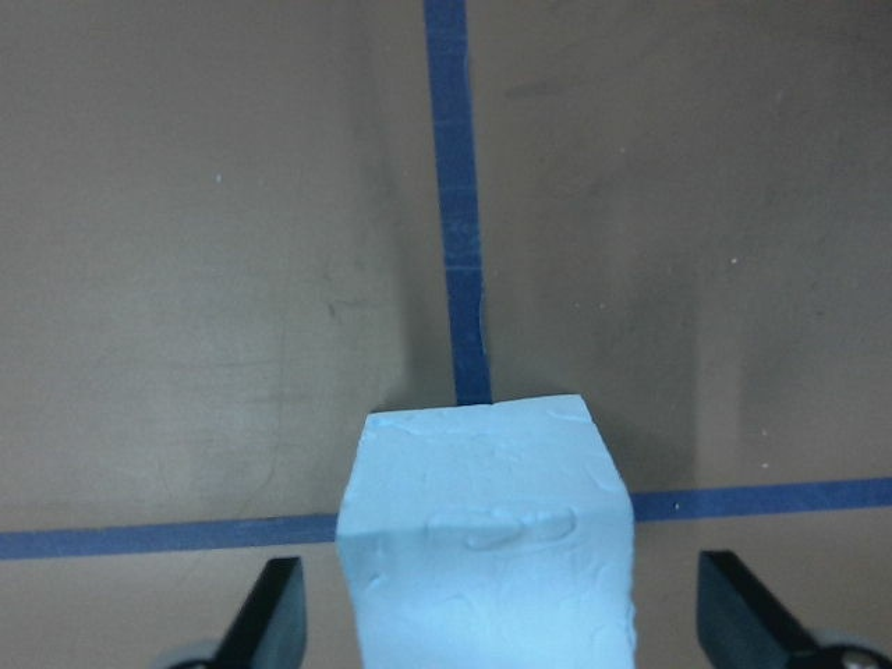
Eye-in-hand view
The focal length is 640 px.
how much left or right till im lined up with the pale blue block

Left: 0.5 centimetres.

The pale blue block: does the gripper go up or down in its camera picture to point straight at it?

Up.

Please report the distance between the lens and the pale blue block.

12.6 centimetres.

